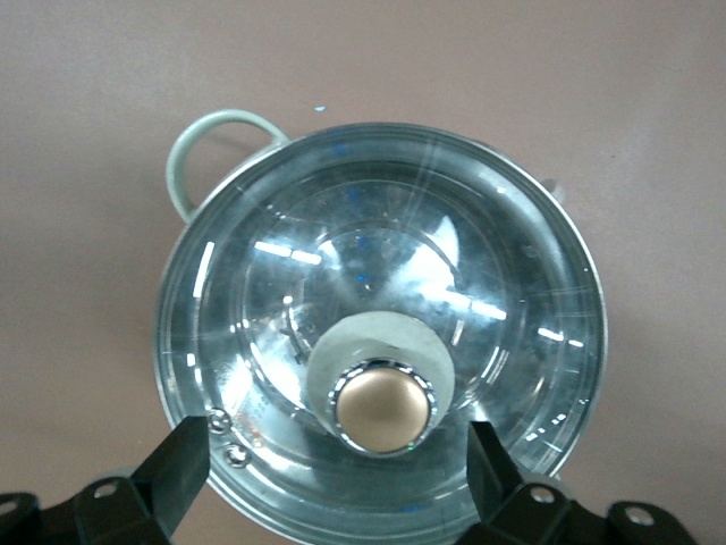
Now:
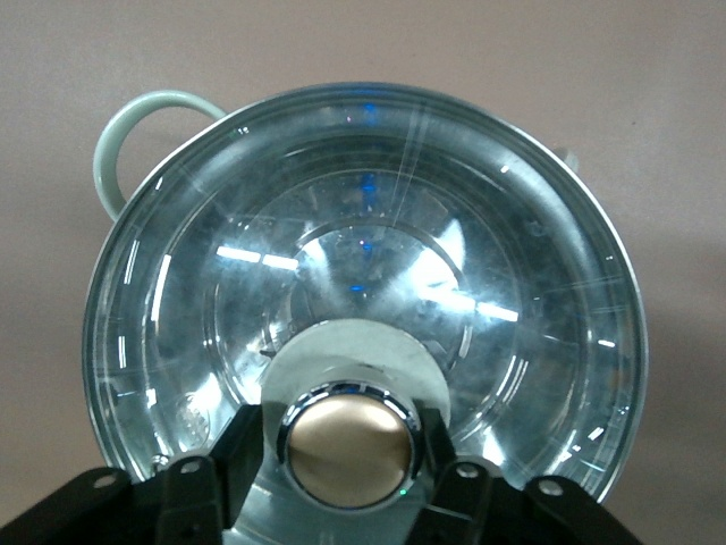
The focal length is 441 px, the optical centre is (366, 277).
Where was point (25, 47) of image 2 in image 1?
[80, 40]
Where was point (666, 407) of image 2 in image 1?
[618, 399]
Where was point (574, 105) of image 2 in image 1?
[565, 135]
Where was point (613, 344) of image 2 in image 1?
[581, 344]
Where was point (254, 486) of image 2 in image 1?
[288, 438]
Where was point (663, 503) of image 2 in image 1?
[608, 479]
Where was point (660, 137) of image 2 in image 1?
[634, 170]
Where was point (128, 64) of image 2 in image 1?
[174, 64]
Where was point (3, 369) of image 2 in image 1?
[39, 330]
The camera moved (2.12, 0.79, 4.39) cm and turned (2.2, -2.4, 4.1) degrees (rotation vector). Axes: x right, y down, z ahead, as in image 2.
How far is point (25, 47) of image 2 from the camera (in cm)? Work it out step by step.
In image 1: (80, 40)
Lens distortion: small
Corrected for the turn = (80, 40) rotated by (-2.2, 2.4, -4.1) degrees = (96, 86)
Parallax in x = 96 - 25 = 71 px
Pixels from centre = 96 - 366 = -270 px
Depth = (focal length · move right - pixels from centre · move ahead) / parallax = (441 · 2.12 - (-270) · 4.39) / 71 = (934.92 - (-1185.3)) / 71 = 2120.22 / 71 = 29.9 cm
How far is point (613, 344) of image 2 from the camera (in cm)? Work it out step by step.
In image 1: (581, 344)
Lens distortion: small
Corrected for the turn = (581, 344) rotated by (-2.2, 2.4, -4.1) degrees = (611, 346)
Parallax in x = 611 - 613 = -2 px, too small to triangulate
Estimated depth ≈ 18.1 cm
